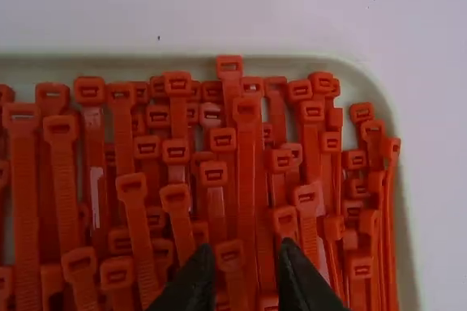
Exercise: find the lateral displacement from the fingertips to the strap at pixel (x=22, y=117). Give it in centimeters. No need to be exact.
7 cm left

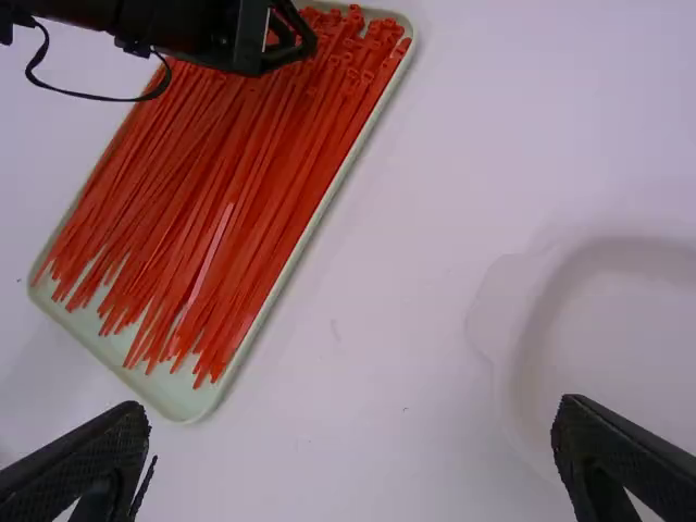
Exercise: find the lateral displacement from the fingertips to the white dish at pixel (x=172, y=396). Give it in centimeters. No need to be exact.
14 cm left

